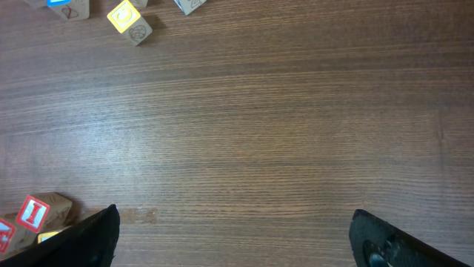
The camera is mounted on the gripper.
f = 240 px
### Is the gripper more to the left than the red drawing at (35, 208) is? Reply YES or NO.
NO.

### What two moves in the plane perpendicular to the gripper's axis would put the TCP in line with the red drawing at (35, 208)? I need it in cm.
20.3 centimetres left, 9.9 centimetres down.

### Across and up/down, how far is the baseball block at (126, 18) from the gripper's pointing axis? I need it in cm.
11.9 centimetres left, 7.7 centimetres up.

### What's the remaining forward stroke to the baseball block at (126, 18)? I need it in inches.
Roughly 8.4 inches.

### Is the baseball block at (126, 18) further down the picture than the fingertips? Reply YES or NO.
NO.

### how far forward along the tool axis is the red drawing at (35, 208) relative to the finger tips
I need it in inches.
Roughly 4.5 inches.

